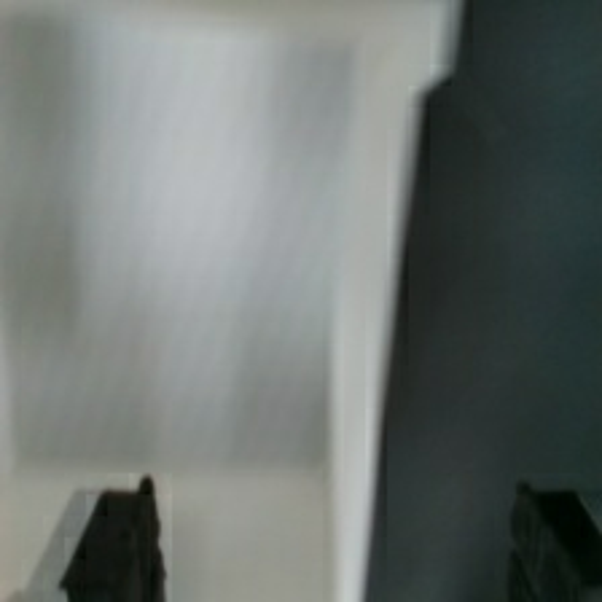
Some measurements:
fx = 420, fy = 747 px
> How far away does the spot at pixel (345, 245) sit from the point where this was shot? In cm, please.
13 cm
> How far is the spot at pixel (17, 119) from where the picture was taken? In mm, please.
114 mm
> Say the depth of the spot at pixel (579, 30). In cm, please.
12 cm
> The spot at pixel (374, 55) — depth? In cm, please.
11 cm
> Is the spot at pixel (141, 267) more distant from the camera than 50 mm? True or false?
true
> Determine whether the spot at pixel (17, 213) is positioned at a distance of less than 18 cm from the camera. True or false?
true
